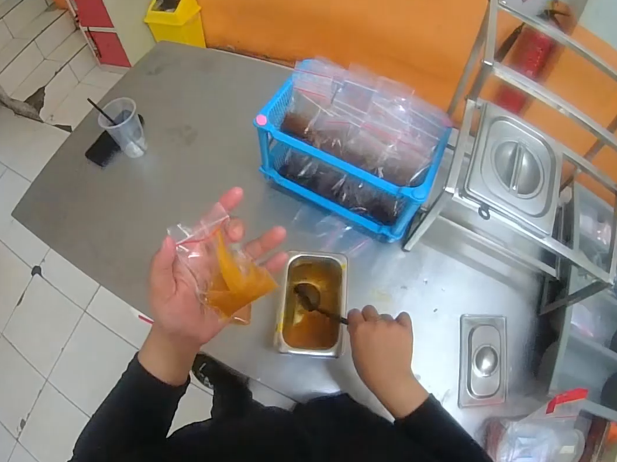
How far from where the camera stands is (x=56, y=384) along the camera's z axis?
3.944 ft

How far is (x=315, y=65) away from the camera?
616 millimetres

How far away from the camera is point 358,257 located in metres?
0.696

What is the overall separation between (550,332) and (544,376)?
94mm

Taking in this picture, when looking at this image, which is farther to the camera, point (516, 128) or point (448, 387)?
point (448, 387)

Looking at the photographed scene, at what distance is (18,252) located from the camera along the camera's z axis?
1448mm

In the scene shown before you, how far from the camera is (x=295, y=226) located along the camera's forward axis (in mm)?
705

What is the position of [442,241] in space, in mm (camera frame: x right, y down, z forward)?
(283, 21, 719)

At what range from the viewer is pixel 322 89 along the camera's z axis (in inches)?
23.60

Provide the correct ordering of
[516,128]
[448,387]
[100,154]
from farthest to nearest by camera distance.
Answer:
1. [100,154]
2. [448,387]
3. [516,128]

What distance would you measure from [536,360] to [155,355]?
71.1 cm

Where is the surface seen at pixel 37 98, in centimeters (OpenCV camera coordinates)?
(-169.6, -87.3, 169.9)

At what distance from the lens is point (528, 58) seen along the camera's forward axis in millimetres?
1181

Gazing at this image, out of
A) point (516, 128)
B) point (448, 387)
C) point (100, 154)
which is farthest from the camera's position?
point (100, 154)

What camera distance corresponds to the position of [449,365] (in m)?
0.603

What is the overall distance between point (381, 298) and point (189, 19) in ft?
6.207

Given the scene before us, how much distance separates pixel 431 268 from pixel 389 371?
338 millimetres

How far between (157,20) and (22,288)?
165.5cm

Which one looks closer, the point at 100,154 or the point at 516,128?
the point at 516,128

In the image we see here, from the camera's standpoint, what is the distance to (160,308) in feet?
0.926

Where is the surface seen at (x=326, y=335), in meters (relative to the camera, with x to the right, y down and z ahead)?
(0.035, 0.186, 0.624)

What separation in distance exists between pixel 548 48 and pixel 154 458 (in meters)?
1.698
